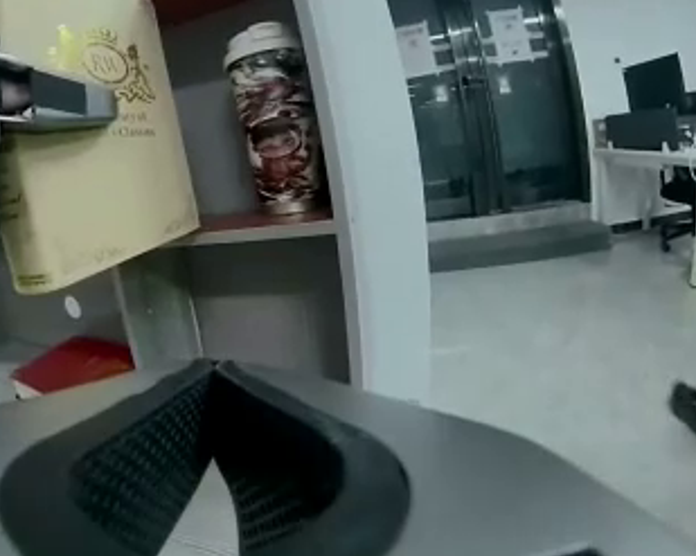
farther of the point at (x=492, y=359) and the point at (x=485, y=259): The point at (x=485, y=259)
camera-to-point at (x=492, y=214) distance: 2.97 m
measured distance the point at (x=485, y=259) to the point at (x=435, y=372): 1.42 m
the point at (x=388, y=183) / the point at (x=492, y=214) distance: 2.85 m
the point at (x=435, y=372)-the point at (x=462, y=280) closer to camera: The point at (x=435, y=372)
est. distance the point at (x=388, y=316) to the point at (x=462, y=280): 2.42 m
